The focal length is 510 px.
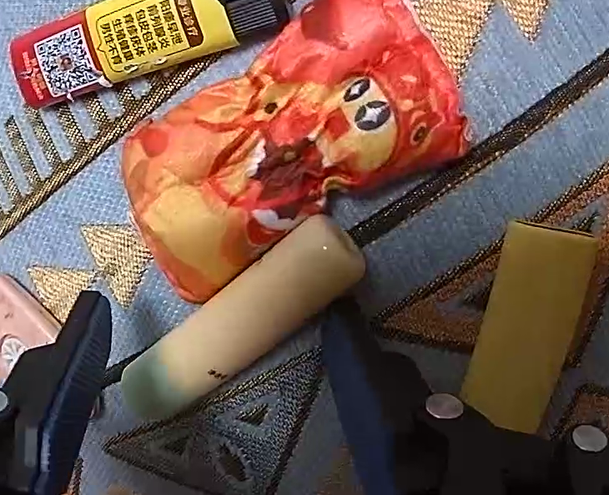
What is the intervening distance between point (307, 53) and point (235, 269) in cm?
5.2

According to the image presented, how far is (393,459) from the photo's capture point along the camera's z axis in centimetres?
7.7

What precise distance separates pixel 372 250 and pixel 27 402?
3.32 inches

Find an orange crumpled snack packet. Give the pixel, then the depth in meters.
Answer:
[292,130], 0.110 meters

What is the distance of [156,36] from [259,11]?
0.087 feet

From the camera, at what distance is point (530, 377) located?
0.375ft

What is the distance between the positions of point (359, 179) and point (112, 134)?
0.072 metres

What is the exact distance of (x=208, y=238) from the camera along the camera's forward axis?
0.116 meters

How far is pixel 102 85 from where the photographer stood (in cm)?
12.3

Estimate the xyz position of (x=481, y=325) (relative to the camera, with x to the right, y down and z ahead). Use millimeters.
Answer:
(43, 19, 117)

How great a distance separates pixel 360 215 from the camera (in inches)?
4.90

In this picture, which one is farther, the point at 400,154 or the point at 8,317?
the point at 8,317

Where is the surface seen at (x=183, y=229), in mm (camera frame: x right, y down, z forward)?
(-28, -4, 115)

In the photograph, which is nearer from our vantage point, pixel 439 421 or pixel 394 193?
pixel 439 421

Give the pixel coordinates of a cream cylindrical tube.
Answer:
(242, 326)

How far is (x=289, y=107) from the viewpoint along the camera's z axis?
0.109 meters

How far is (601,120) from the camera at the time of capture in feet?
0.355

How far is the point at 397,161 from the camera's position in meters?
0.107
